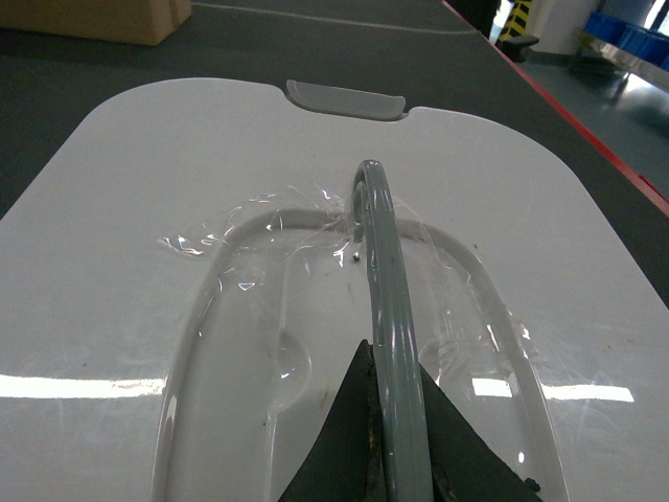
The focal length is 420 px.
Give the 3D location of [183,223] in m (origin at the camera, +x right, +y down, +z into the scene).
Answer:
(-0.057, -0.014, 0.148)

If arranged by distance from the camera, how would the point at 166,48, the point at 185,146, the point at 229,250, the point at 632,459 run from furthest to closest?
1. the point at 166,48
2. the point at 185,146
3. the point at 229,250
4. the point at 632,459

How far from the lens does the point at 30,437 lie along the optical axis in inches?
3.69

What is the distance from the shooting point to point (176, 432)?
0.333 feet

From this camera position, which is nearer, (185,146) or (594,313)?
(594,313)

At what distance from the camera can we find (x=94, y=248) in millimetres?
135

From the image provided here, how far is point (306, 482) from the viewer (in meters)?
0.06

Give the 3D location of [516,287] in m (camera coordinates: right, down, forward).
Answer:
(0.063, 0.009, 0.154)

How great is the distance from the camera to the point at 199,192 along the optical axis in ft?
0.53

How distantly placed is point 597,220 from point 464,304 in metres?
0.09

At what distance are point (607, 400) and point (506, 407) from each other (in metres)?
0.03

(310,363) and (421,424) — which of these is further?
(310,363)

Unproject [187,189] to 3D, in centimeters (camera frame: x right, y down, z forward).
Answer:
(-6.0, -2.8, 16.1)

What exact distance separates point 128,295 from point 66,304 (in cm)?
1.6

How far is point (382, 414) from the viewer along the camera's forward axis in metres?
0.07

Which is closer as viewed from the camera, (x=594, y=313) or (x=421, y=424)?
(x=421, y=424)

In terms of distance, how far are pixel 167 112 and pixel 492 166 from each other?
157mm

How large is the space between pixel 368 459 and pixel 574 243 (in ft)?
0.50

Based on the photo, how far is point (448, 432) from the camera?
0.07 m

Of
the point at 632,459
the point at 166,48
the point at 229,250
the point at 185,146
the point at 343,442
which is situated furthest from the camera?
the point at 166,48

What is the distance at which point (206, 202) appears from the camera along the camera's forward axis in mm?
158

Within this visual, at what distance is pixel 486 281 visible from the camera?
6.05 inches

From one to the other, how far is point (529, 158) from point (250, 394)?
182 mm
